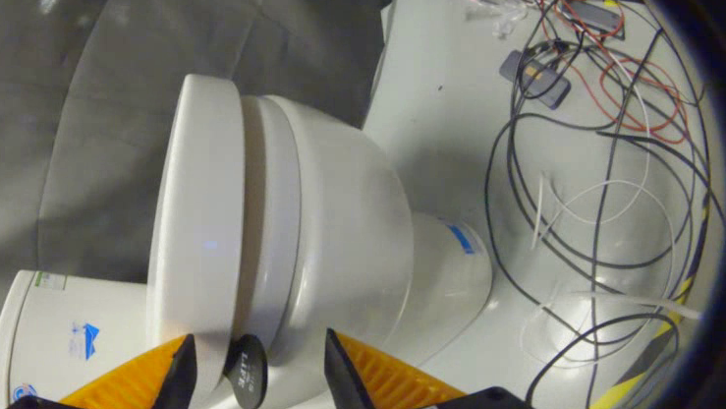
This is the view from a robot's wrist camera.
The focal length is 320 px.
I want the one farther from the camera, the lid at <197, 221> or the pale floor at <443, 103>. The pale floor
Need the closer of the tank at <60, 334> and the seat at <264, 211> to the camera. The seat
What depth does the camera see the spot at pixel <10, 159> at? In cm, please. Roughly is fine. Around 35 cm
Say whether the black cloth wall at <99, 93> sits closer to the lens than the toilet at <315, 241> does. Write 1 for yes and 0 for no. 0
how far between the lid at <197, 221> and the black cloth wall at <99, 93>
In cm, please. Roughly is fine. Around 61 cm
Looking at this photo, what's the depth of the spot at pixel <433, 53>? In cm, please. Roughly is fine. Around 62 cm
